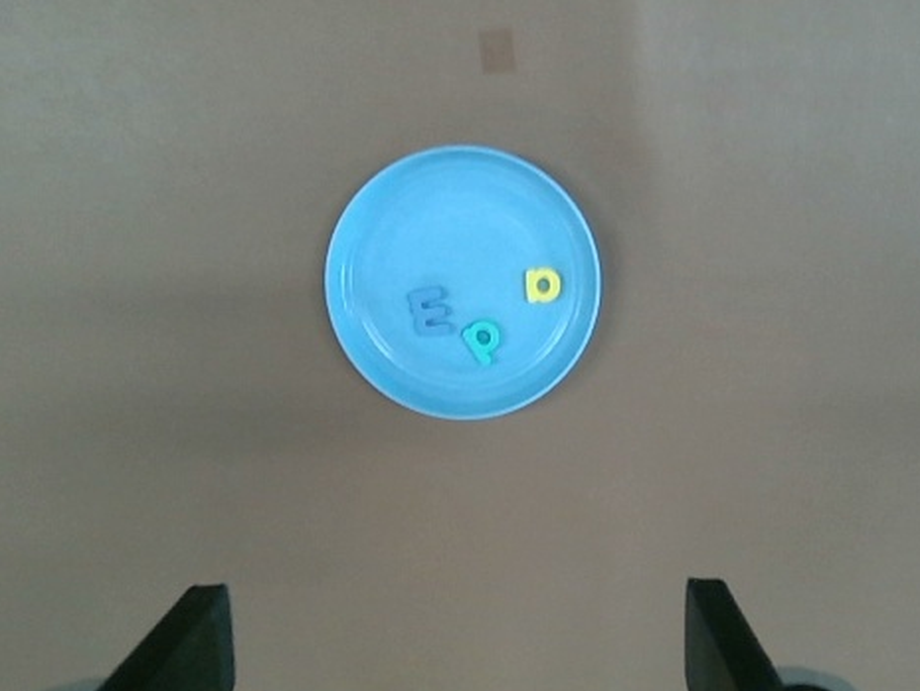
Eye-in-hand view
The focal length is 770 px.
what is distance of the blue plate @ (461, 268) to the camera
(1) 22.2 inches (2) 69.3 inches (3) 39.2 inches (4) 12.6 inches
1
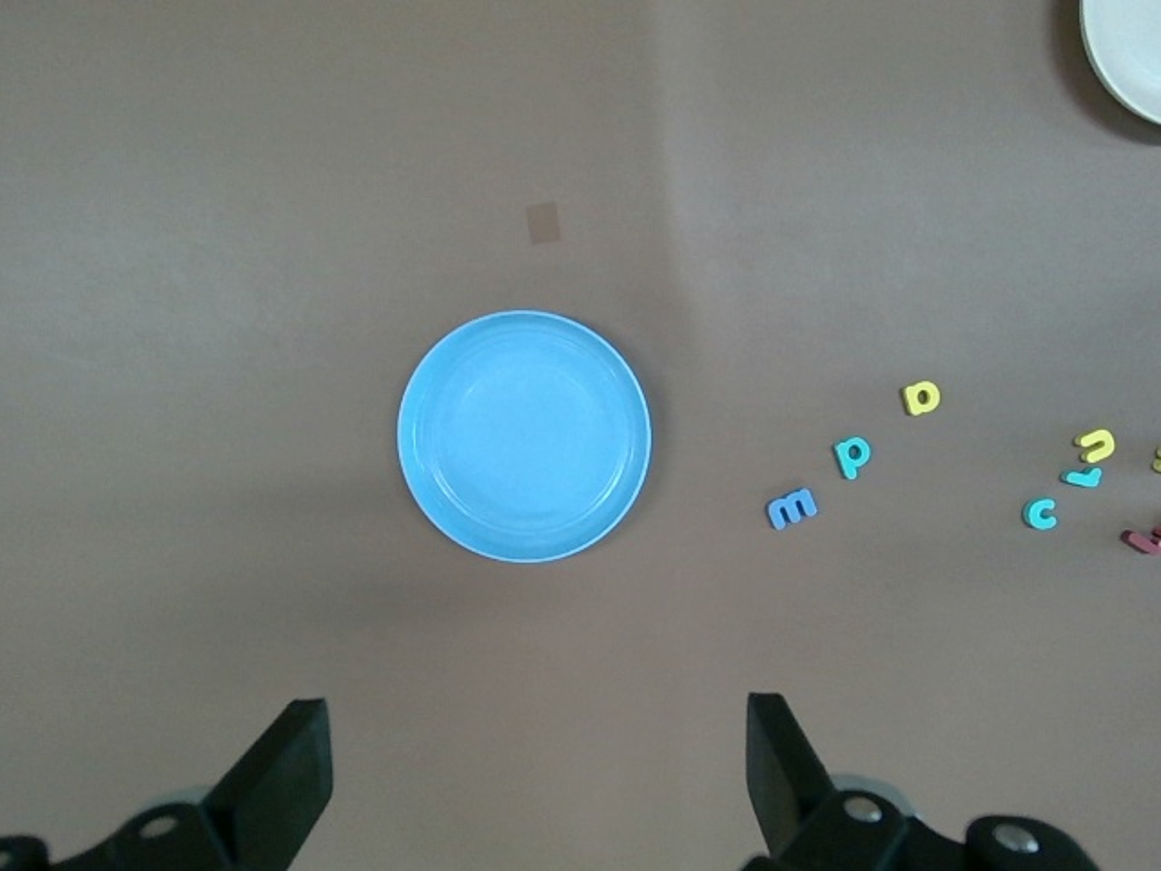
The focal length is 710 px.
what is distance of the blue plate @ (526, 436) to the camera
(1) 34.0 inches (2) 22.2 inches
2
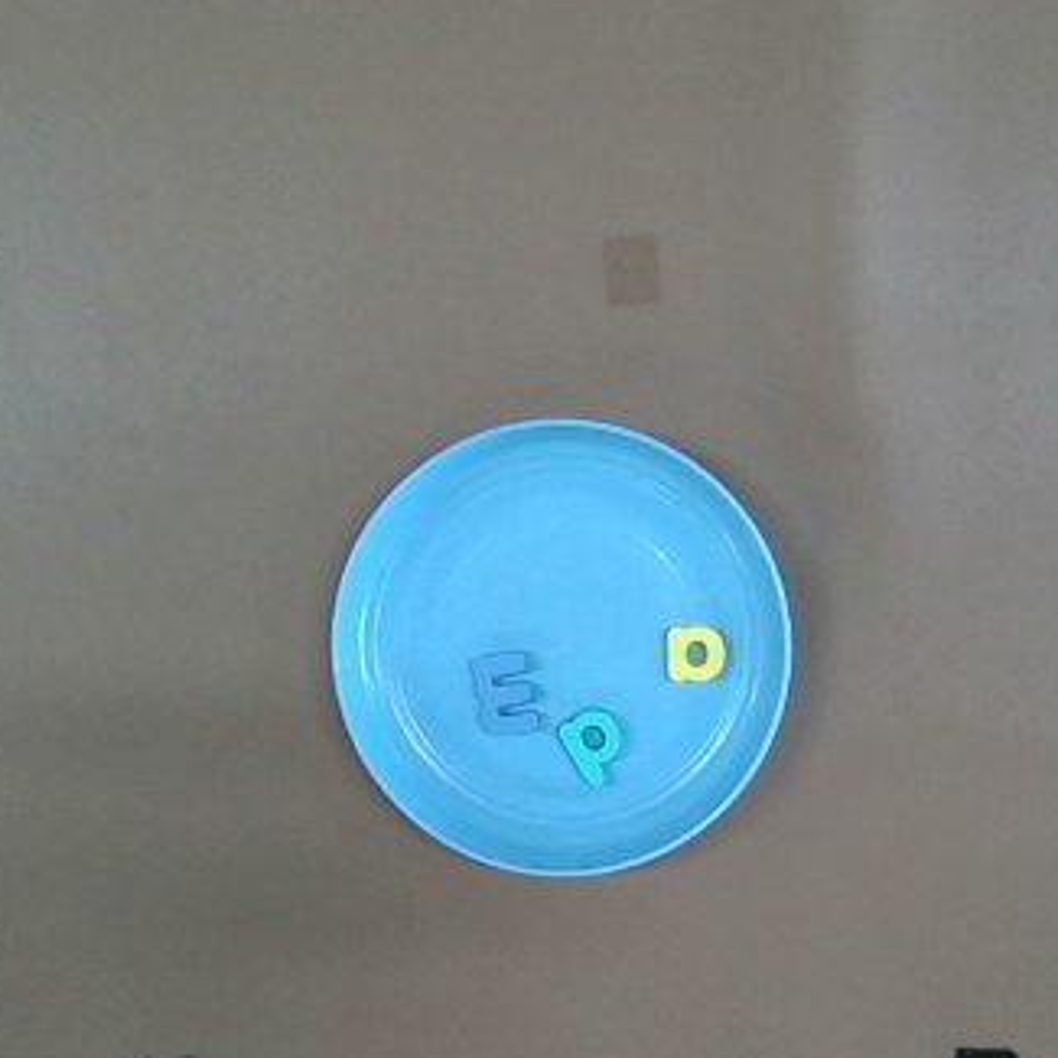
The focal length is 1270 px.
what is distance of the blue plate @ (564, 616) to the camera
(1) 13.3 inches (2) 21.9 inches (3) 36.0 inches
2
